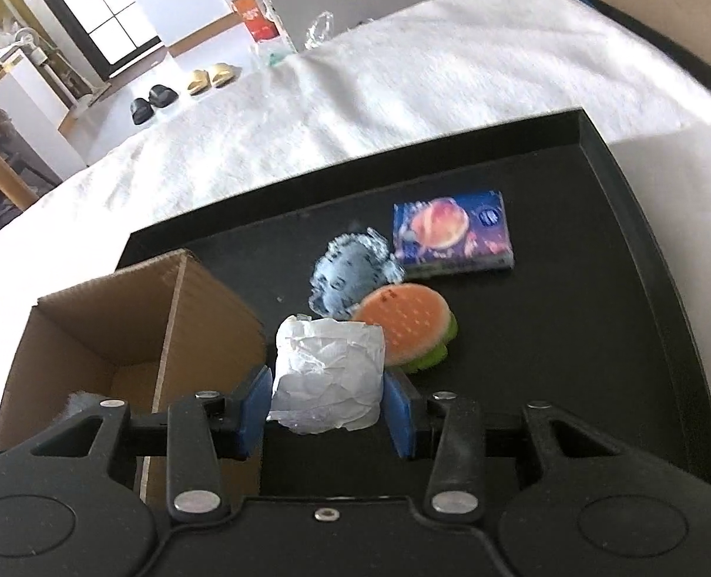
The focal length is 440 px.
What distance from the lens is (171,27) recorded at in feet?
6.656

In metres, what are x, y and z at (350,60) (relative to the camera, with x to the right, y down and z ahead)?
(-0.003, -0.265, 0.462)

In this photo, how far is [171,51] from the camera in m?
2.138

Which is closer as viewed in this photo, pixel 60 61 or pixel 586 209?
pixel 586 209

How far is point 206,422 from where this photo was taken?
0.270ft

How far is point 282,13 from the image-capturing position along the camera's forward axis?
1.171 metres

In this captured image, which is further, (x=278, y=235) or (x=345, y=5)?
(x=345, y=5)

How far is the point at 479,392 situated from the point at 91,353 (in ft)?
0.837

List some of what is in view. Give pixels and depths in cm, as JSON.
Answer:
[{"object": "black tray", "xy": [668, 306], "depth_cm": 17.6}, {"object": "white crumpled paper wad", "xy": [328, 376], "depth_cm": 12.5}, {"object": "blue tissue pack", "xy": [451, 235], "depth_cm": 24.3}, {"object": "small blue-grey plush", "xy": [351, 277], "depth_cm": 25.5}, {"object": "burger plush", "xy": [404, 329], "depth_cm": 21.5}, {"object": "box", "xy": [197, 329], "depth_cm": 19.2}]

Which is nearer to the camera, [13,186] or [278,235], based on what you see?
[278,235]

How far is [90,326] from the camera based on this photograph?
9.80 inches

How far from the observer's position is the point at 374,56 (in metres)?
0.448

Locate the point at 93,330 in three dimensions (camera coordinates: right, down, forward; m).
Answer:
(-0.173, 0.030, 0.252)

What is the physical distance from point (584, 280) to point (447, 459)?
0.189 m

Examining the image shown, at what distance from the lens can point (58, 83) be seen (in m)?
2.184

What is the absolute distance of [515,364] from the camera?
0.211 m

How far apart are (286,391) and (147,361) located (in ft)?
0.649

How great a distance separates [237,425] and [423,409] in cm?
4.3
